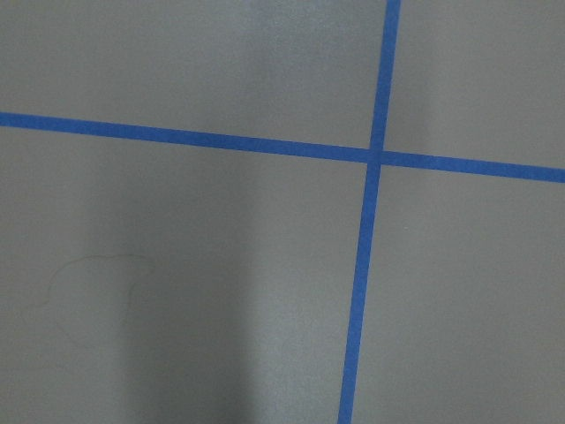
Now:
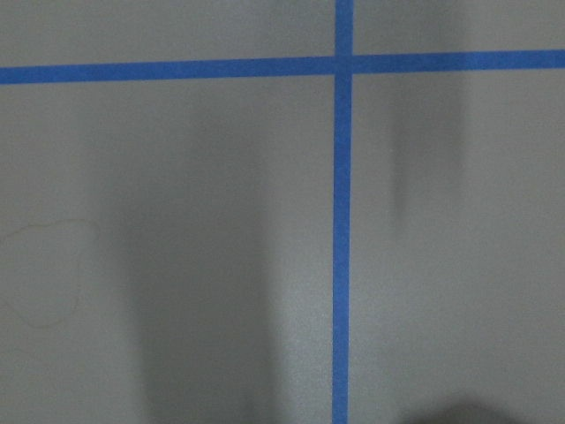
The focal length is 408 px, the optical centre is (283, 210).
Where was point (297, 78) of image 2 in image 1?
[337, 162]
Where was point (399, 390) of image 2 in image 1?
out of view
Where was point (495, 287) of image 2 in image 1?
[478, 346]
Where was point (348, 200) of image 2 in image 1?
[367, 263]
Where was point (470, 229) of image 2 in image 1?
[462, 297]
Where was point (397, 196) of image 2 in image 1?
[407, 264]
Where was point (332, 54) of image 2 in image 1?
[367, 147]
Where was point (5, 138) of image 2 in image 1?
[85, 179]
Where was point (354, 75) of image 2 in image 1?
[382, 166]
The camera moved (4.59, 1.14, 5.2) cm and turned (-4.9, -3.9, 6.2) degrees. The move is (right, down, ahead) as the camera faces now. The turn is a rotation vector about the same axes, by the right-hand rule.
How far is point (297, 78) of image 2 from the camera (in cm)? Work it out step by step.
Same point in image 1: (337, 162)
Lens distortion: small
Corrected for the turn = (337, 162) rotated by (4.9, 3.9, -6.2) degrees = (359, 118)
Disparity in x = 359 - 297 = 62 px
Pixels from centre = 359 - 283 = 76 px
Depth = (focal length × move right - pixels from centre × move ahead) / disparity = (408 × 4.59 - 76 × 5.2) / 62 = (1872.72 - 395.2) / 62 = 1477.52 / 62 = 23.8 cm
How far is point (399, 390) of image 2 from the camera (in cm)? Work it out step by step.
Same point in image 1: out of view, so can't triangulate
Depth ≈ 26.1 cm
